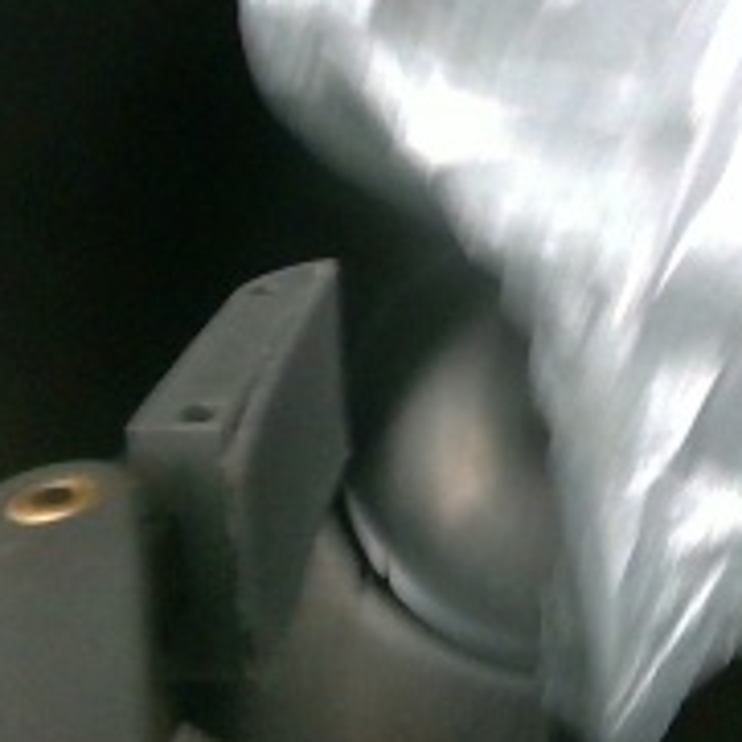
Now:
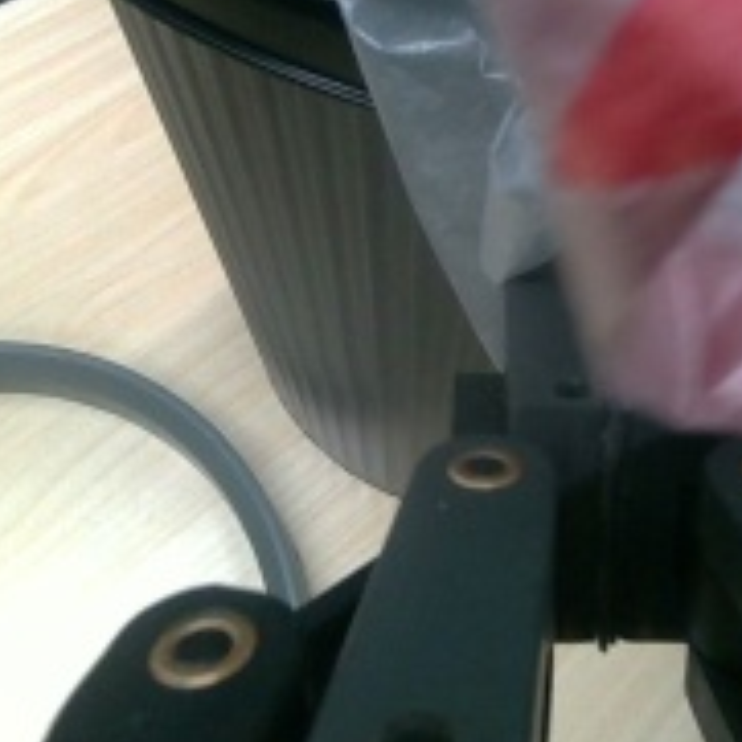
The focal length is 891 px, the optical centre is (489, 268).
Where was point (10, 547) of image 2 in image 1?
hidden
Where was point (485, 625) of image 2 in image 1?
on the gripper
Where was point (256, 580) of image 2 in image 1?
hidden
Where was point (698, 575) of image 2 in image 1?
on the gripper
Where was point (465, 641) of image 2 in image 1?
on the gripper
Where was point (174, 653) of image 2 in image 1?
on the gripper
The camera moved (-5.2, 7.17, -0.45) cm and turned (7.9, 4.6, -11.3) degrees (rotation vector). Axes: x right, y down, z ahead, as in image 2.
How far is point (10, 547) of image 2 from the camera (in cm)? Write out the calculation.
Same point in image 1: hidden, so can't triangulate
Estimated depth ≈ 31.7 cm
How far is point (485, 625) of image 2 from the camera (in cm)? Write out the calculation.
Same point in image 1: it moves with the camera, so can't triangulate
Estimated depth ≈ 5.7 cm
